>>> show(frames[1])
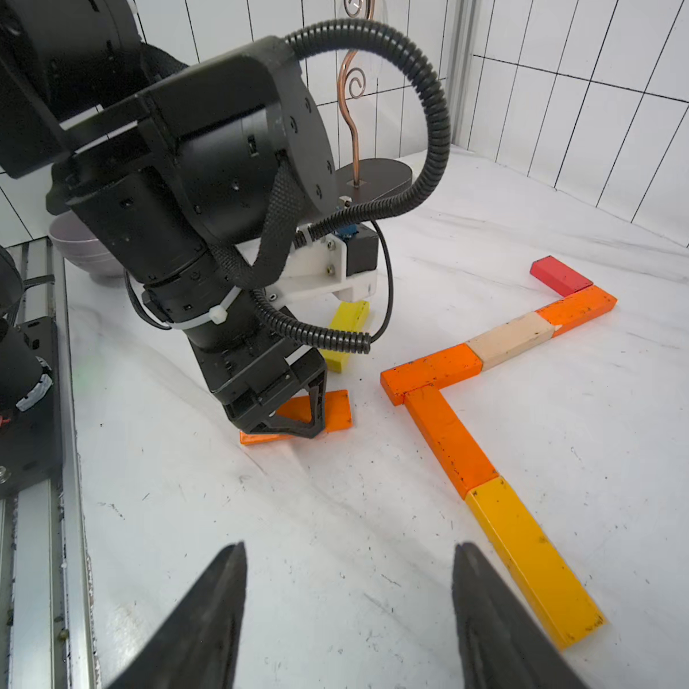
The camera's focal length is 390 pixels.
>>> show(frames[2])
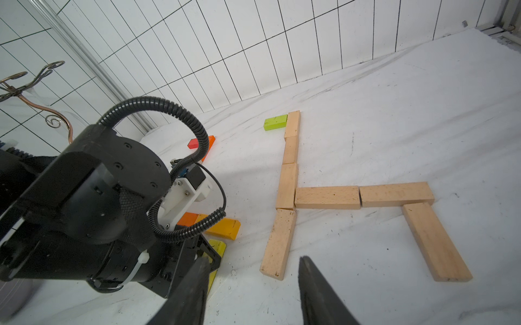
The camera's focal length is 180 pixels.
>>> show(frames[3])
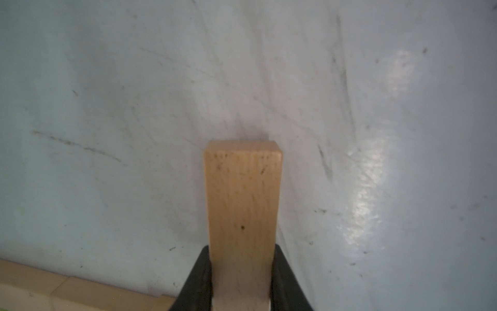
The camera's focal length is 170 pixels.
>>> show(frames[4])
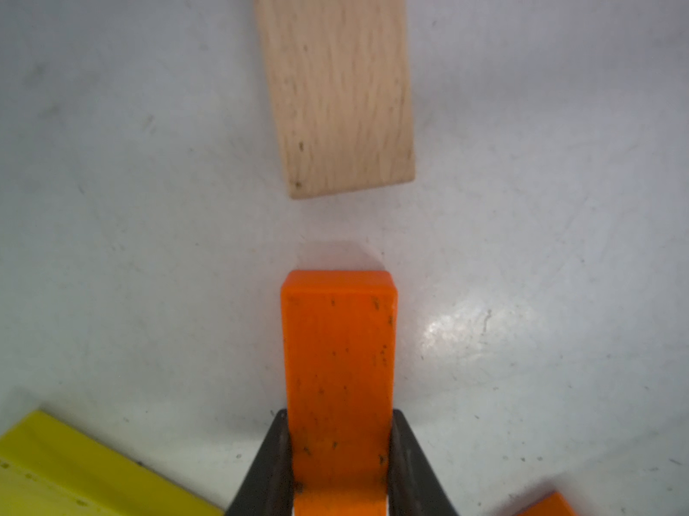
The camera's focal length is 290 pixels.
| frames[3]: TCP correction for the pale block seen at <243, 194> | Right 0.0 cm / up 4.5 cm. |
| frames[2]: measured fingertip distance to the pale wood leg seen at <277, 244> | 17.3 cm. |
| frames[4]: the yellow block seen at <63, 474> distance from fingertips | 8.3 cm. |
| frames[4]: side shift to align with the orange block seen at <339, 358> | Right 0.1 cm. |
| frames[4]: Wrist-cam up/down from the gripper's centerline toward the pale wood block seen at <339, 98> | Up. |
